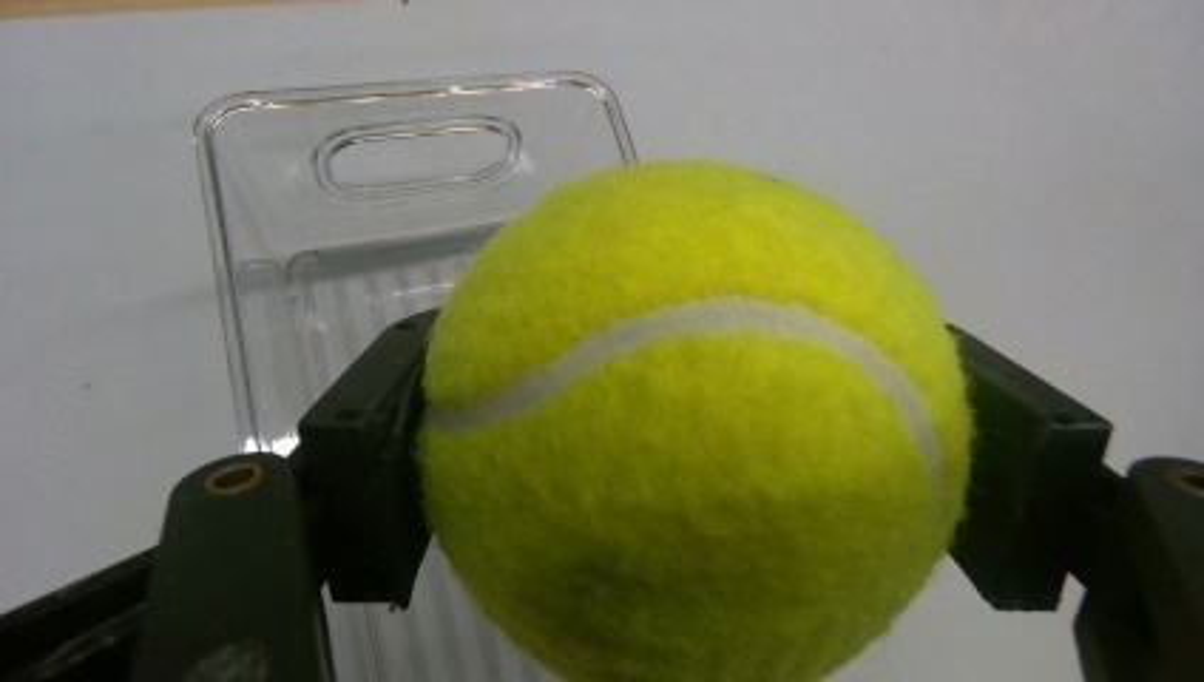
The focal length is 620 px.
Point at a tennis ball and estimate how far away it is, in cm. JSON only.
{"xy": [697, 447], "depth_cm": 5.7}
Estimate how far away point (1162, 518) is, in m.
0.06
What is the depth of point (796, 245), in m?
0.06
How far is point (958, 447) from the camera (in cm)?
6.8
